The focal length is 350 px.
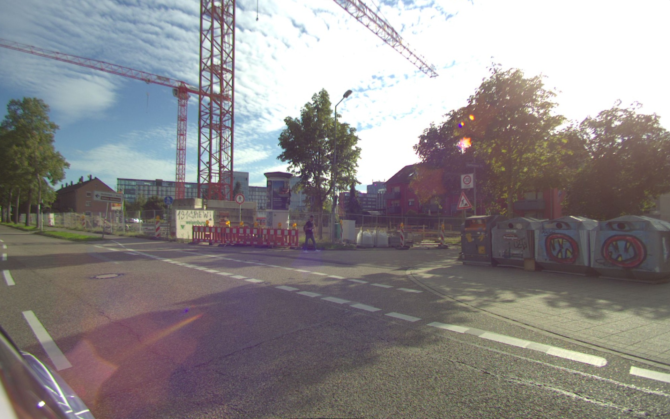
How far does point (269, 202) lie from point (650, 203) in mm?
20583

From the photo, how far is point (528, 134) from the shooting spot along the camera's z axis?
490 inches

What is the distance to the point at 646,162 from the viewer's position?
53.6 ft

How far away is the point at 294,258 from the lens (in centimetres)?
1314

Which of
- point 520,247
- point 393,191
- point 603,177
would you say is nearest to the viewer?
point 520,247

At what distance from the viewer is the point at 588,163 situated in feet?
60.0

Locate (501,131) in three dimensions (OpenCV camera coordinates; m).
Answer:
(6.82, -2.95, 13.80)

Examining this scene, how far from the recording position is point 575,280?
27.8ft

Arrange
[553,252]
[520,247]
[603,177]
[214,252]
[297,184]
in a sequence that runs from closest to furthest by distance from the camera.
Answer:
[553,252] → [520,247] → [214,252] → [603,177] → [297,184]

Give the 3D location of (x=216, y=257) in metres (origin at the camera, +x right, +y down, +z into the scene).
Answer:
(-4.13, 1.76, 12.72)

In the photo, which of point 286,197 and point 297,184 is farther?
point 297,184

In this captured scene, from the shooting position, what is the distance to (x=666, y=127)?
52.7 feet

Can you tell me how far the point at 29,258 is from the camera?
1196 cm

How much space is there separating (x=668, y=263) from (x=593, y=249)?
4.87ft

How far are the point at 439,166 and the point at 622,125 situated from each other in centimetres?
1296

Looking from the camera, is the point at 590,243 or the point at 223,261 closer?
the point at 590,243

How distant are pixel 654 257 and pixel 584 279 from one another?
4.87ft

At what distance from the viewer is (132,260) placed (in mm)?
11410

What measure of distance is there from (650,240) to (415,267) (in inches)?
232

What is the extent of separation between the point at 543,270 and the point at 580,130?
1148cm

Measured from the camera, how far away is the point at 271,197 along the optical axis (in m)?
20.1

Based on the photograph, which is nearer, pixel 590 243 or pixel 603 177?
pixel 590 243

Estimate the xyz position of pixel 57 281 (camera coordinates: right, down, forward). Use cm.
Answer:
(-592, 154, 756)
